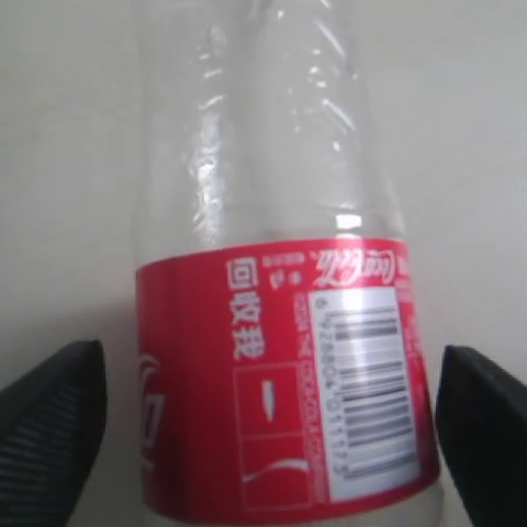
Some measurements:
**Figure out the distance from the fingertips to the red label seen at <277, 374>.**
Around 2.8 centimeters.

